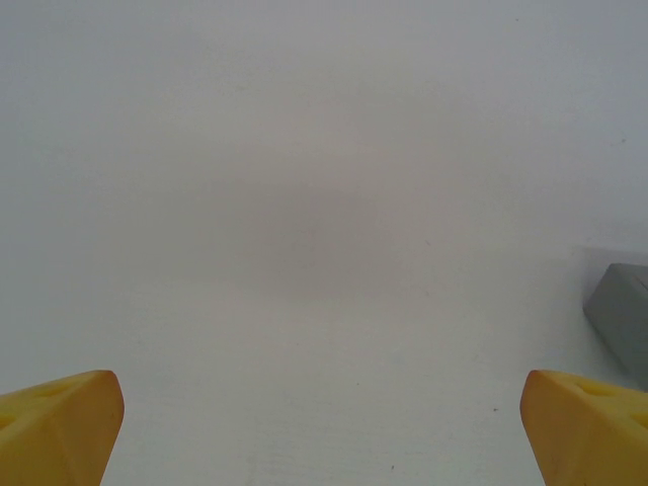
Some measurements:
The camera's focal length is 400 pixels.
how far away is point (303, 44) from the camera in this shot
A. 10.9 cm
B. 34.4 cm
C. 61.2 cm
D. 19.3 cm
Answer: B. 34.4 cm
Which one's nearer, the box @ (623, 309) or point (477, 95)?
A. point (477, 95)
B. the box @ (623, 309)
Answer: B. the box @ (623, 309)
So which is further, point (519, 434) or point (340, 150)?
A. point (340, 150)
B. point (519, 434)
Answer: A. point (340, 150)
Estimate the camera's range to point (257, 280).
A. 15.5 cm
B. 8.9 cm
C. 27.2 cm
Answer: C. 27.2 cm
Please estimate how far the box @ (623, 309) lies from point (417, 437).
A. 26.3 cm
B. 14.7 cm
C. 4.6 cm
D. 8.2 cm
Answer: B. 14.7 cm
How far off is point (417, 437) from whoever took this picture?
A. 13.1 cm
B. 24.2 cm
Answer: B. 24.2 cm
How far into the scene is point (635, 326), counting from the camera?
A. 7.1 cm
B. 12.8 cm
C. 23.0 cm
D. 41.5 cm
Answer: C. 23.0 cm
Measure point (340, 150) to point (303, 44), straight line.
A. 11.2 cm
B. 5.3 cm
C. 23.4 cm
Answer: A. 11.2 cm
